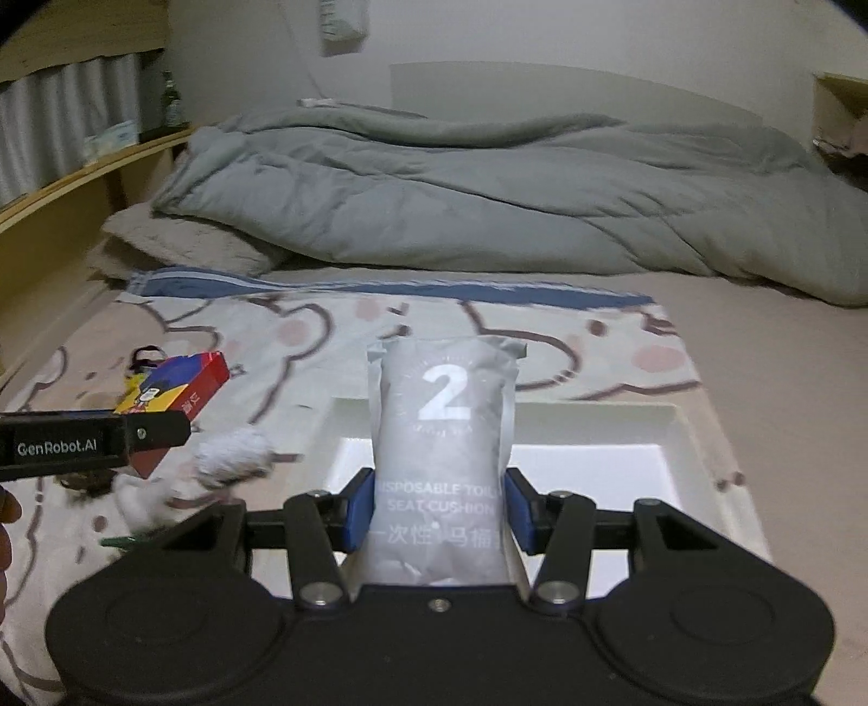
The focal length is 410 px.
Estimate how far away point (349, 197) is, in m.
0.699
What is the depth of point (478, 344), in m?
0.160
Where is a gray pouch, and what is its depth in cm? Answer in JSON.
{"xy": [441, 398], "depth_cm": 14.6}
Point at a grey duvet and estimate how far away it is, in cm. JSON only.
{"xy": [595, 194], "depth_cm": 63.3}
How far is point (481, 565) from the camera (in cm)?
11.1
